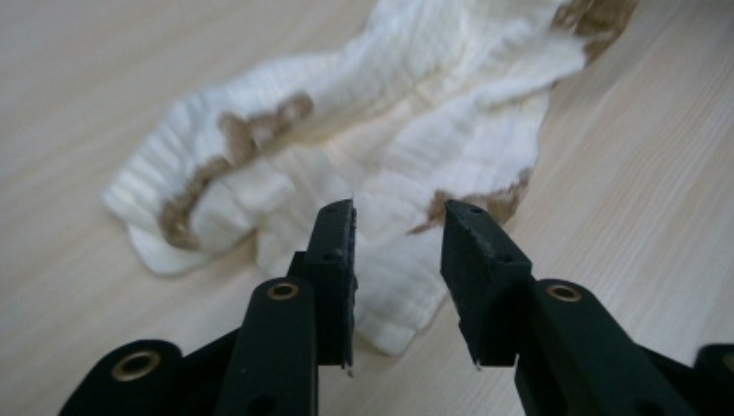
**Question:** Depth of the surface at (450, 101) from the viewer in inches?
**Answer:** 7.0 inches

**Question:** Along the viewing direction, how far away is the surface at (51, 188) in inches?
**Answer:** 6.9 inches

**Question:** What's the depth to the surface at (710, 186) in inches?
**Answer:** 7.1 inches

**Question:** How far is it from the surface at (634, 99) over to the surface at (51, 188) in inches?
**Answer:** 12.0 inches

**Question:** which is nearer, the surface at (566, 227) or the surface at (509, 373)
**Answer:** The surface at (509, 373)

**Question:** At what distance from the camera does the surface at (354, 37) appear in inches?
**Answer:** 9.0 inches

